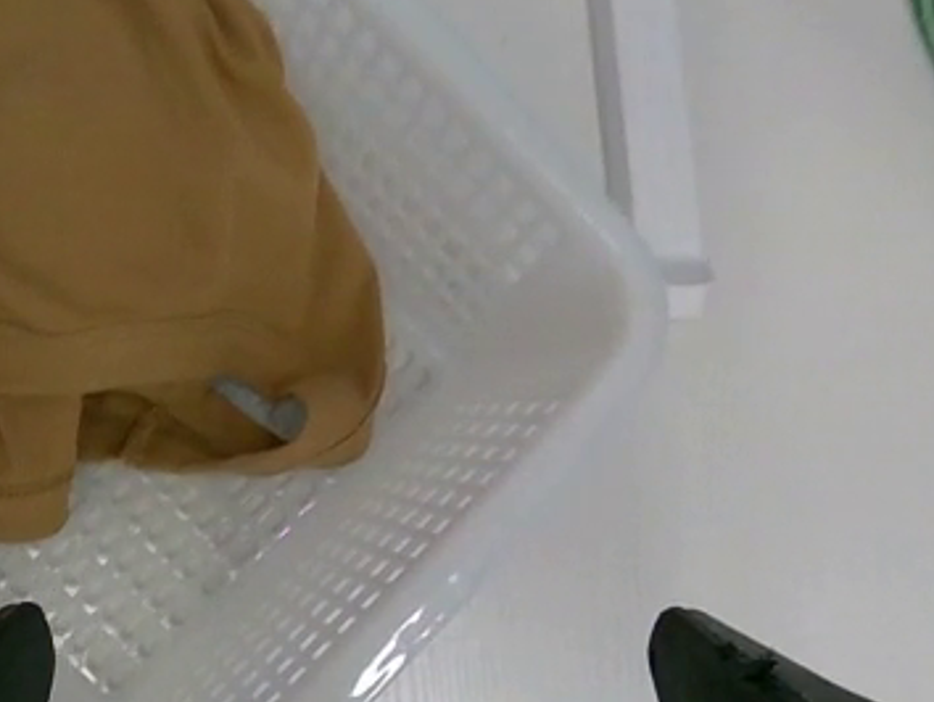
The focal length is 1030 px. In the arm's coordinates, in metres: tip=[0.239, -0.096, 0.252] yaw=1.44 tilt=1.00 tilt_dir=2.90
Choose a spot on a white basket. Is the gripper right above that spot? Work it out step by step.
White basket: at (230, 616)
Going straight down, the gripper lands at: (265, 626)
Offset right in the picture ≈ -0.010 m
Offset up in the picture ≈ 0.004 m
Picture right, in the arm's axes = (cos(yaw), sin(yaw)) = (cos(1.44), sin(1.44)) = (0.130, 0.991)
Picture up, in the arm's axes = (-sin(yaw), cos(yaw)) = (-0.991, 0.130)
Move = offset right × picture right + offset up × picture up = -0.010 × (0.130, 0.991) + 0.004 × (-0.991, 0.130) = (-0.005, -0.009) m
Target = tip + move = (0.239, -0.096) + (-0.005, -0.009) = (0.234, -0.105) m
Distance to move = √((-0.005)² + (-0.009)²) = 0.010 m
Lined up (within 0.02 m)? 0.010 < 0.02, so yes
